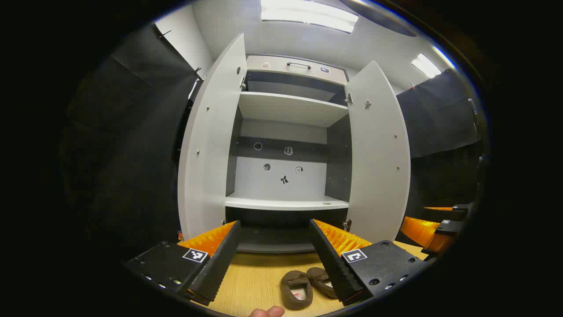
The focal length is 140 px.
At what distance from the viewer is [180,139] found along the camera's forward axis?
0.879 m

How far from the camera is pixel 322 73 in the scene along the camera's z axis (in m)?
0.595

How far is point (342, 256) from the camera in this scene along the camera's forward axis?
0.211 feet

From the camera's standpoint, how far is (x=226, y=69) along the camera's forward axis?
0.966 ft

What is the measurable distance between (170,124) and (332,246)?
1140mm

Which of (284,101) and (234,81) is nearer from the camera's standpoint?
(234,81)

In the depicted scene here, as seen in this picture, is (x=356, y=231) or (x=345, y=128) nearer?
(x=356, y=231)

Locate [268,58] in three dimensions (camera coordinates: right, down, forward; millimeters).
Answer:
(-65, -633, 581)

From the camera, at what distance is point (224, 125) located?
1.280 ft

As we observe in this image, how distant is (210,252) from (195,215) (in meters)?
0.194

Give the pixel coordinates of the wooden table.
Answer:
(255, 282)

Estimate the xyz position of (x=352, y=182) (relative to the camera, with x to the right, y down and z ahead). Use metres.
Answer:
(0.302, 0.103, 0.529)

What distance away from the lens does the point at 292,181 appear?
730 millimetres

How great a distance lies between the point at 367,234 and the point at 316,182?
1.379ft

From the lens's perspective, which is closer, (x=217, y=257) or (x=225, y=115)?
(x=217, y=257)

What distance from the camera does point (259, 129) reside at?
742 millimetres

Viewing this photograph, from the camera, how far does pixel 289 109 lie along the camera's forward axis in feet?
2.096

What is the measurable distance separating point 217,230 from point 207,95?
0.896 ft

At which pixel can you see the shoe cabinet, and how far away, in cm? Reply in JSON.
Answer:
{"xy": [288, 145], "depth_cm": 73.7}
